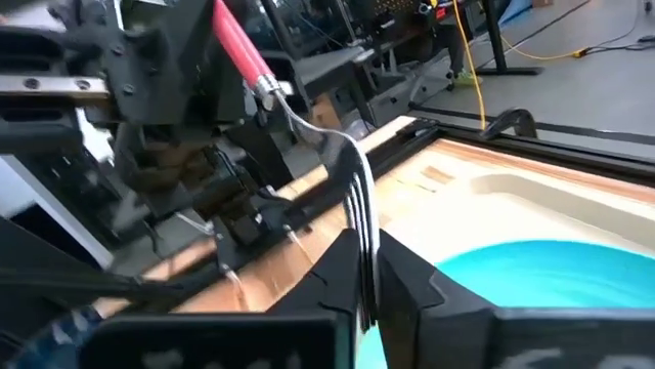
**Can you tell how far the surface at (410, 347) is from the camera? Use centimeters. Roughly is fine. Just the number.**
6

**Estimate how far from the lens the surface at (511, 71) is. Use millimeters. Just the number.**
2845

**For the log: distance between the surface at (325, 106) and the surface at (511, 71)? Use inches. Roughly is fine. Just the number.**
65

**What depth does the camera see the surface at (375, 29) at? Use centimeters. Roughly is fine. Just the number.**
208

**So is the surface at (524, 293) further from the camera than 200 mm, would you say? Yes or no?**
yes

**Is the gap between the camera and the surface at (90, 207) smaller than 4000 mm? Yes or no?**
yes

